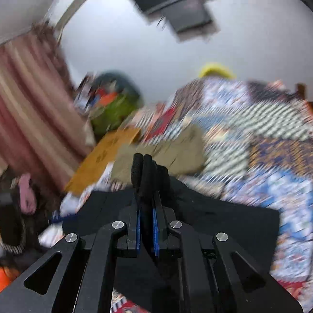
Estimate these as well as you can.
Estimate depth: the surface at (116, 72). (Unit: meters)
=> about 1.534 meters
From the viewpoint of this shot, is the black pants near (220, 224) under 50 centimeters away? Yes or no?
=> yes
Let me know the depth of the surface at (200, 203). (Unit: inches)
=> about 9.4 inches
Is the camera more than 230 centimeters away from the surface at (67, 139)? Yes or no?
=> no
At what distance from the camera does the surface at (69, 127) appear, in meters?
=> about 1.585 meters
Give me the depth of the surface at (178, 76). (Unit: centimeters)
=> about 143.1 centimeters
